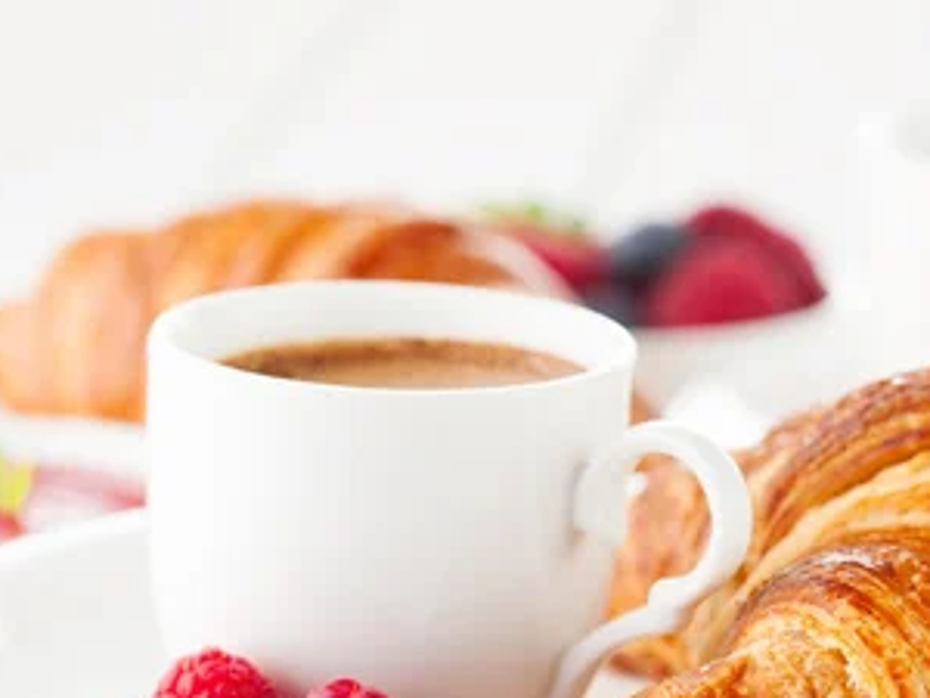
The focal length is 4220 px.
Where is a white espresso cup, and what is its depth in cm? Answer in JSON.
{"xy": [410, 507], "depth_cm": 56.1}
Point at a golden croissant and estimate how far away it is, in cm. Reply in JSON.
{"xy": [922, 649], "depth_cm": 53.7}
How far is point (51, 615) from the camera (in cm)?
62.2
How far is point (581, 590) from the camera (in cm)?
58.2
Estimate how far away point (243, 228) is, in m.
0.800
